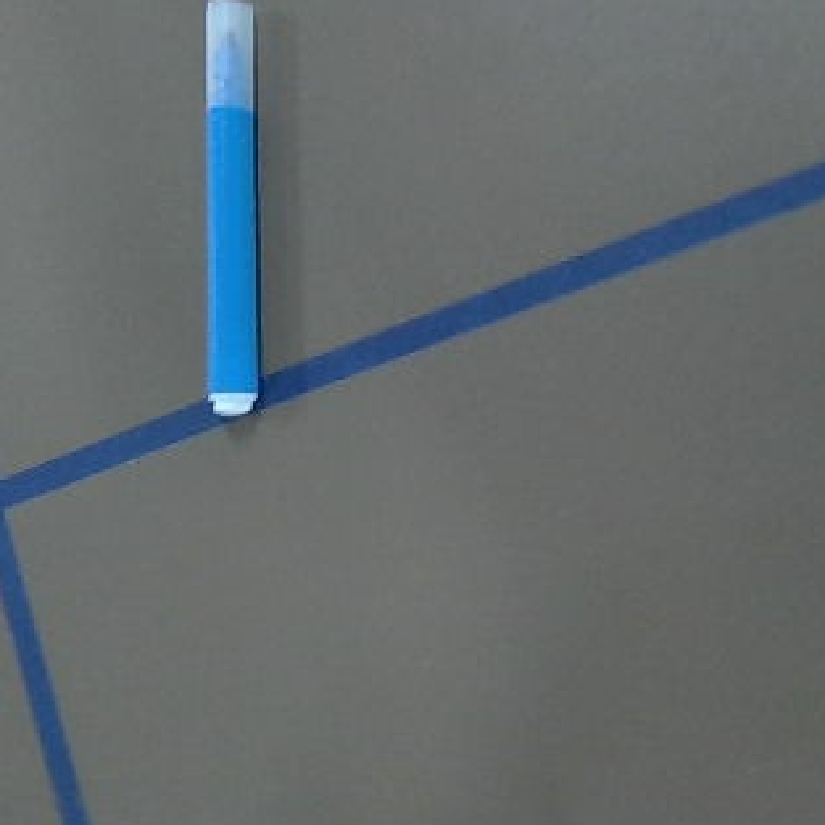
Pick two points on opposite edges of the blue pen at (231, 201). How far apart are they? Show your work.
Physical size ≈ 13.2 cm
Edge pixels: (230, 1), (234, 415)
Size in pixels = √((234 − 230)² + (415 − 1)²) = 414 px
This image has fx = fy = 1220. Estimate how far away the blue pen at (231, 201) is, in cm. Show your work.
Depth = focal length × physical size / size in pixels = 1220 × 13.2 / 414 = 38.9 cm
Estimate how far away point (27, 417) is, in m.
0.41
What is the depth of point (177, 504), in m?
0.39
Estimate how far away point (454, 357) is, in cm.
37.0
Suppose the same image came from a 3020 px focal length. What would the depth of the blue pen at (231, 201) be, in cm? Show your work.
Depth = focal length × physical size / size in pixels = 3020 × 13.2 / 414 = 96.3 cm
